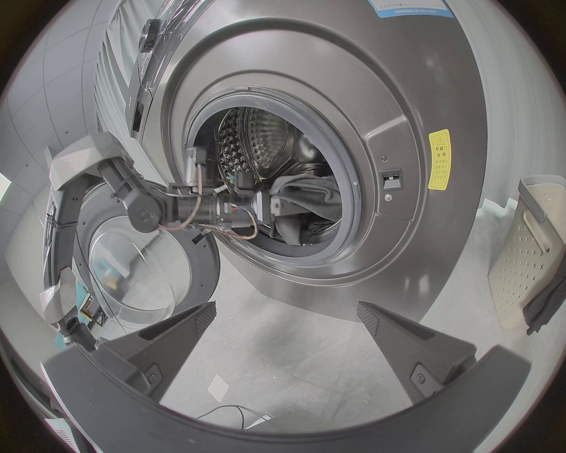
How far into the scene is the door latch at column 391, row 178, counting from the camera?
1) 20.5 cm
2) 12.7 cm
2
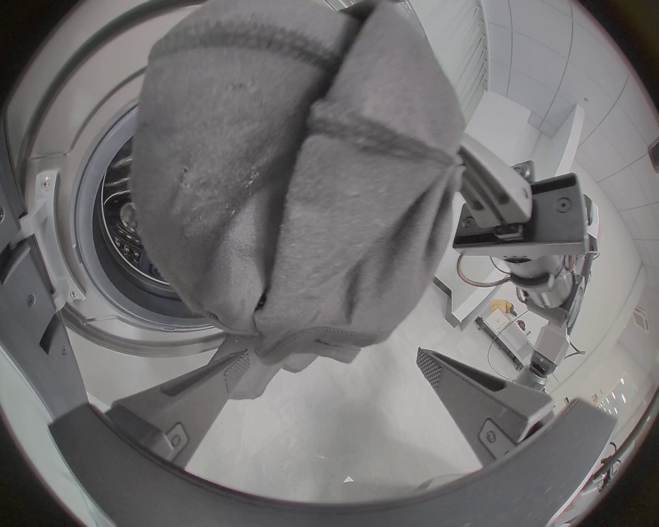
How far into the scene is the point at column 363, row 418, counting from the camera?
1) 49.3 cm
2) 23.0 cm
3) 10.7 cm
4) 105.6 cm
1
